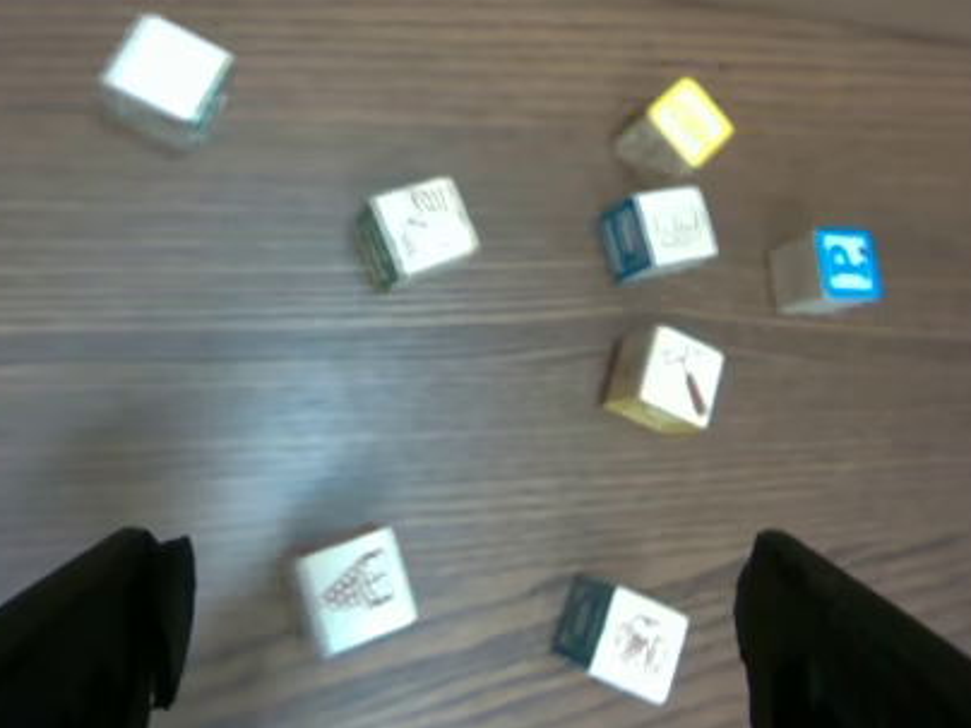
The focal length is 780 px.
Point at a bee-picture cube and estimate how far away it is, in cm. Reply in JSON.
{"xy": [171, 68], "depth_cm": 26.5}
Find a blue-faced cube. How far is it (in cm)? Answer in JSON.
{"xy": [827, 277], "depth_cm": 32.7}
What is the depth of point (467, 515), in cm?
29.1
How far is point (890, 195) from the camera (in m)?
0.391
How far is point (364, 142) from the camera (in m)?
0.314
